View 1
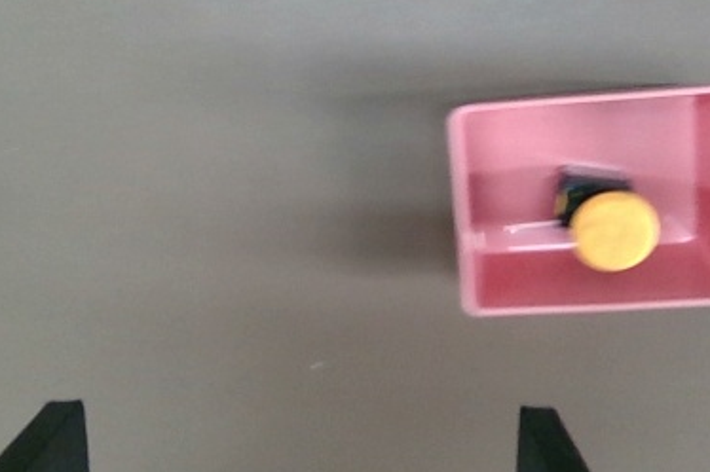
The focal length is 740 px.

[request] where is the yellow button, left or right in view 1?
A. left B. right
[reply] B. right
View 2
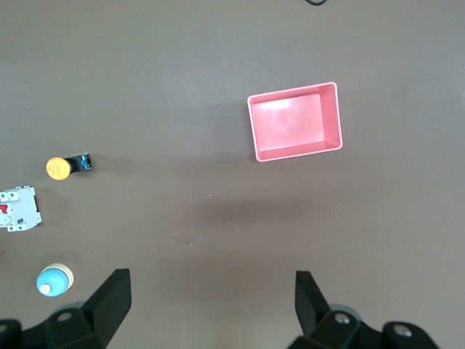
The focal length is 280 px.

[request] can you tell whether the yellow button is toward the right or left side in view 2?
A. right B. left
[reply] B. left
